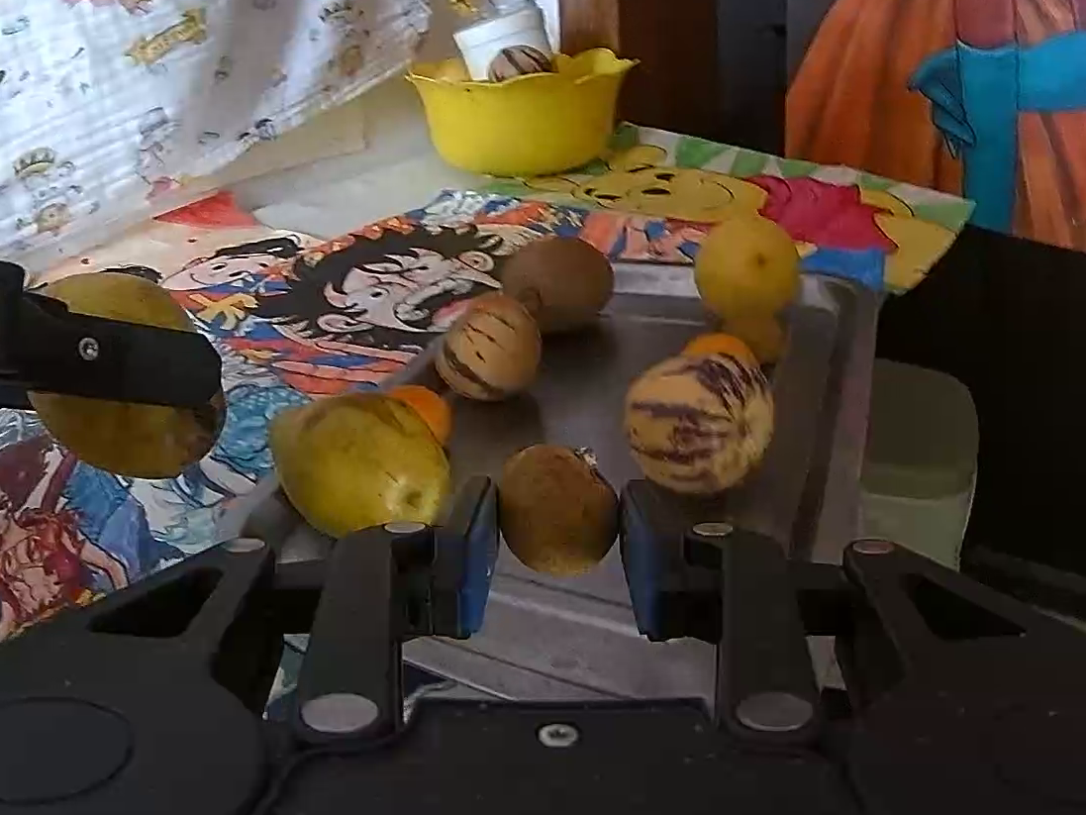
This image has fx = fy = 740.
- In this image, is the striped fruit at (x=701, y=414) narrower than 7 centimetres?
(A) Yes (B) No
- (A) Yes
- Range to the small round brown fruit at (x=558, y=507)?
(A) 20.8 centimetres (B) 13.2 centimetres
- (B) 13.2 centimetres
